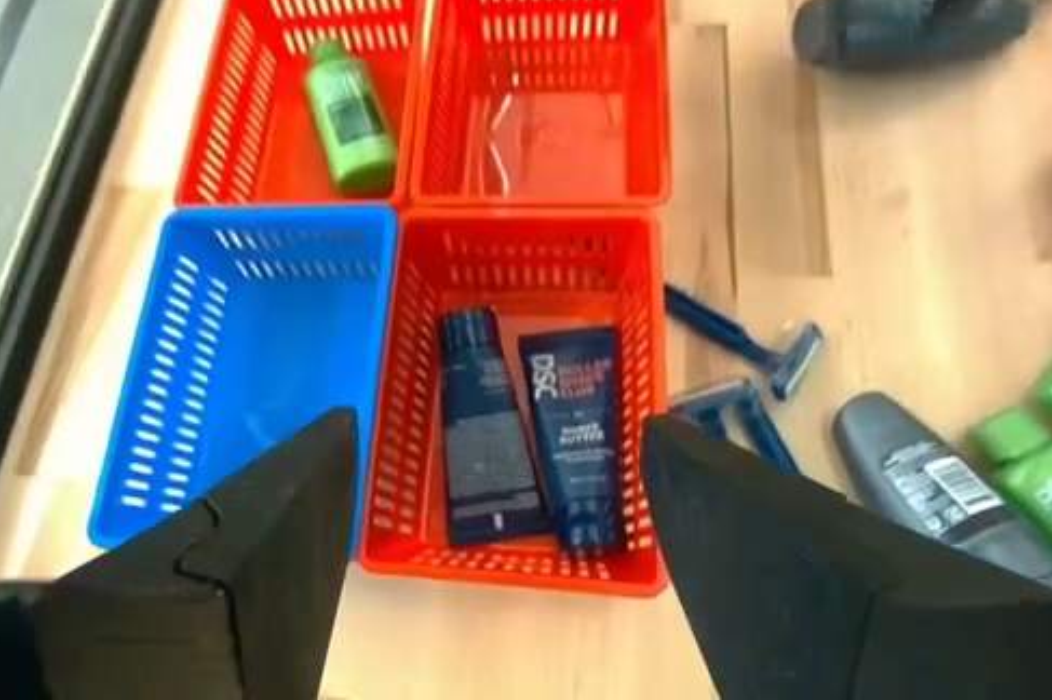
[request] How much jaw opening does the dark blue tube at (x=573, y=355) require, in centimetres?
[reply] 3.4 centimetres.
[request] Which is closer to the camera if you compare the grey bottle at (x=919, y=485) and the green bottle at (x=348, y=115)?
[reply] The grey bottle.
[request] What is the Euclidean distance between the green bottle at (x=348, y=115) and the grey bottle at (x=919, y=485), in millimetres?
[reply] 306 millimetres.
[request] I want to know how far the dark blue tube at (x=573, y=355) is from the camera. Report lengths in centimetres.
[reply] 32.1 centimetres.
